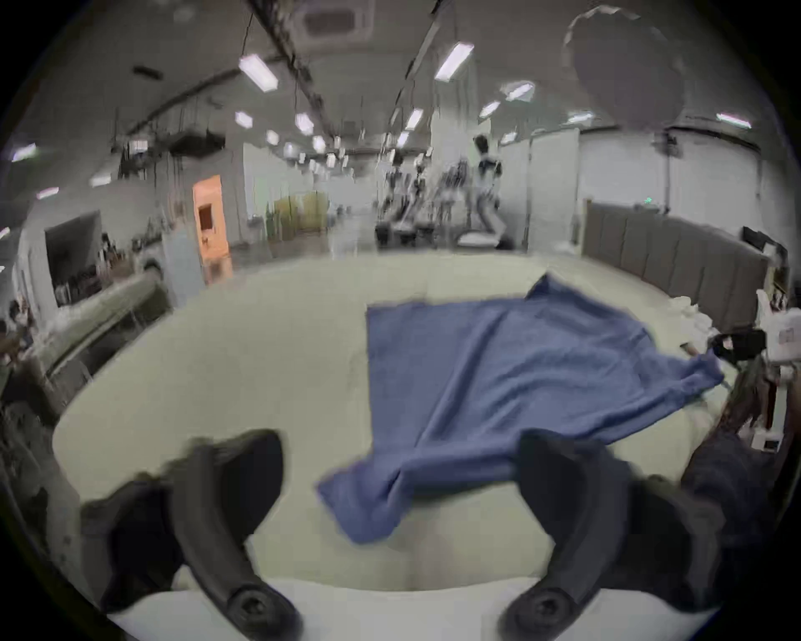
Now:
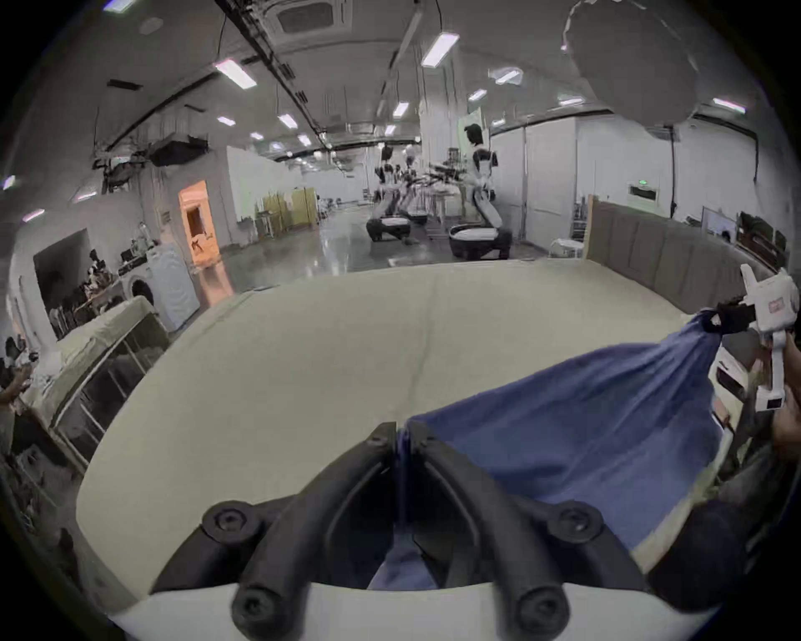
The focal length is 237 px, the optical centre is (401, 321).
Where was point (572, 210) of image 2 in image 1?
[572, 221]
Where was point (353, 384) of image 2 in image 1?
[350, 320]
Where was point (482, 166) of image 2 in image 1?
[487, 173]
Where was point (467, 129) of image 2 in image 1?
[475, 139]
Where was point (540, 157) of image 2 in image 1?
[545, 170]
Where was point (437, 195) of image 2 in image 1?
[444, 204]
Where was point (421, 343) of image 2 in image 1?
[415, 297]
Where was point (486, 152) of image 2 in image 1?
[492, 161]
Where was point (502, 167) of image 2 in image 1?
[507, 178]
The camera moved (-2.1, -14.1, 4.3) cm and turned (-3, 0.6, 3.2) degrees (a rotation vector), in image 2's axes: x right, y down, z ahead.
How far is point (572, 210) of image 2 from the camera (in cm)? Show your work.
Match in image 1: (572, 221)
Lens distortion: too large to triangulate
Estimated depth ~ 204.9 cm
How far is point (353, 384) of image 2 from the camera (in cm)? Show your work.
Match in image 1: (350, 320)
Lens distortion: small
Corrected for the turn = (350, 320) rotated by (3, -0.6, -3.2) degrees = (347, 310)
Parallax in y = 310 - 384 = -74 px
Pixels from centre = 310 - 321 = -11 px
Depth = (focal length * move down - pixels from centre * move ahead) / parallax = (237 * (-14.1) - (-11) * 4.3) / (-74) = (-3341.7 - (-47.3)) / (-74) = -3294.4 / (-74) = 44.5 cm
